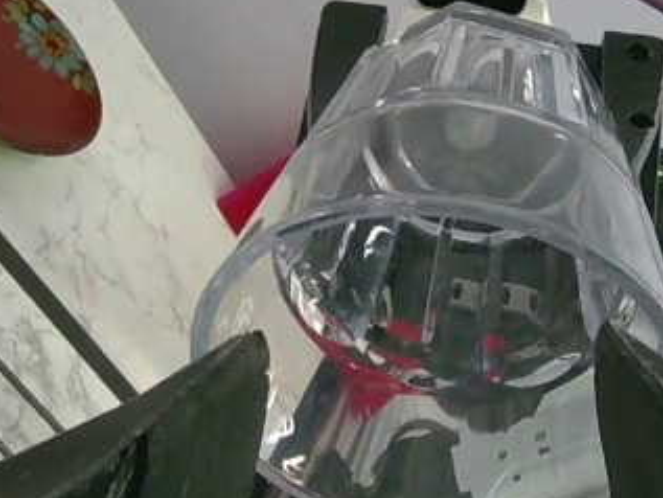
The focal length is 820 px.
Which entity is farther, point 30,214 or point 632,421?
point 30,214

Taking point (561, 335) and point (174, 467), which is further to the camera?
point (561, 335)

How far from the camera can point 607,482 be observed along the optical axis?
0.141 metres

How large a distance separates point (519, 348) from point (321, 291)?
4.0 centimetres

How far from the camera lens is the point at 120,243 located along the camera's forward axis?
61.3 centimetres

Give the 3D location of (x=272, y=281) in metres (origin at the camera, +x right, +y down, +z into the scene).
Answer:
(-0.010, 0.006, 0.148)

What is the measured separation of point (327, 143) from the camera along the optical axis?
0.137m

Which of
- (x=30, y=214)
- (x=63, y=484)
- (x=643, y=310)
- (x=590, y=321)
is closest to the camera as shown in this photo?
(x=63, y=484)

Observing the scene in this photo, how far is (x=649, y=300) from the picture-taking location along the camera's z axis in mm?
119

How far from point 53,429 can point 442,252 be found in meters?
0.383

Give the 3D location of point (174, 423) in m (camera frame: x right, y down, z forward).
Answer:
(-0.019, 0.022, 0.105)

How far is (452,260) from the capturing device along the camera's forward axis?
16.2 centimetres

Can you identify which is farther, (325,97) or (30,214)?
(30,214)

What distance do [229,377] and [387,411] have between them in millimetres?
40

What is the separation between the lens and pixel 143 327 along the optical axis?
1.939ft

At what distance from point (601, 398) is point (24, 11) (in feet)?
1.859

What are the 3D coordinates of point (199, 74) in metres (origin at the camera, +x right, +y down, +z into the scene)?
(-0.127, -0.171, 0.824)

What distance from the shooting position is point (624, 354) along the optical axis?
12.2 centimetres

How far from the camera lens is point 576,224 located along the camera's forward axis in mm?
117

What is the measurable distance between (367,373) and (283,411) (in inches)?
0.70

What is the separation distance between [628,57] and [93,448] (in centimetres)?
21.2

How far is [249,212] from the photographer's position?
2.453 ft

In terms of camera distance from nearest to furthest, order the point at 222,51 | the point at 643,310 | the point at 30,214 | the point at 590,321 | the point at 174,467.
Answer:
the point at 174,467 < the point at 643,310 < the point at 590,321 < the point at 30,214 < the point at 222,51
